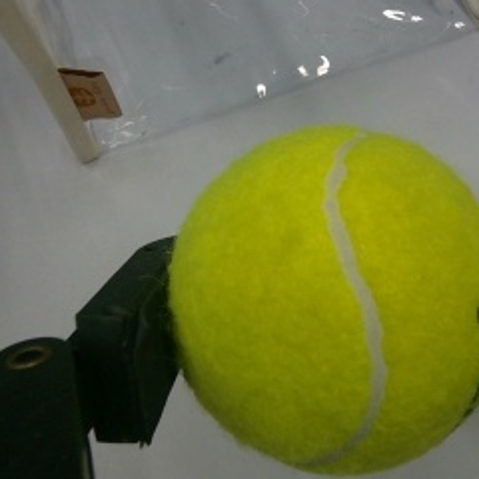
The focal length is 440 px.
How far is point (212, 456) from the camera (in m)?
0.176
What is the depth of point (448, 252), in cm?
6.6
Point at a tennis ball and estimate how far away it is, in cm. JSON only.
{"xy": [342, 274], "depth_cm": 6.2}
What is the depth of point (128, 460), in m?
0.176
